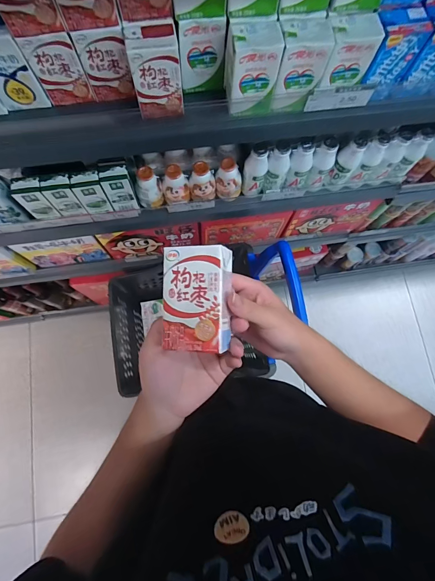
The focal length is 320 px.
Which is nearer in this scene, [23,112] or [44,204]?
[23,112]

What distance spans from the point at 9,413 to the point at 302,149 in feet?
5.024

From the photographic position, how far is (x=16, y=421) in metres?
1.386

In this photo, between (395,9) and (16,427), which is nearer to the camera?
(395,9)

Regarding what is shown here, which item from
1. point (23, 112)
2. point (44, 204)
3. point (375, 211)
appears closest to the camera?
point (23, 112)

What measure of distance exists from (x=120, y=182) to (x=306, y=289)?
1.003 metres

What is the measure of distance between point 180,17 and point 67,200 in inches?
15.50

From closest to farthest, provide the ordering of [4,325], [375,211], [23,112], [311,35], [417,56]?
1. [311,35]
2. [417,56]
3. [23,112]
4. [375,211]
5. [4,325]

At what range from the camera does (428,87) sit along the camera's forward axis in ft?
1.628

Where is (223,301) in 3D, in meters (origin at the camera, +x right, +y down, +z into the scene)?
(0.006, 0.011, 0.318)

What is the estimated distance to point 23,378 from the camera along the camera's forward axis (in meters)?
1.392

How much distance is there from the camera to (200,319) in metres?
0.318

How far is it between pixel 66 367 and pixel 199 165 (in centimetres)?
125.5

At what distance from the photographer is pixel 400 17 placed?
0.412 meters

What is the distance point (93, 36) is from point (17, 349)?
1355 mm

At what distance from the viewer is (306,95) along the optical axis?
473 millimetres

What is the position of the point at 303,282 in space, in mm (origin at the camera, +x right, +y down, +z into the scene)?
(378, -36, 1409)

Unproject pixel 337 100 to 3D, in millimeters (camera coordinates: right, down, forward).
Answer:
(181, -286, 484)

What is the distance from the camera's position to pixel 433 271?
1454 millimetres

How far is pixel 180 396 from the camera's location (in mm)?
365

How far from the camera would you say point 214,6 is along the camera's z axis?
393 mm

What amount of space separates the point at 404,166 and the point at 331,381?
585 millimetres

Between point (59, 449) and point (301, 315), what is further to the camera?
point (59, 449)
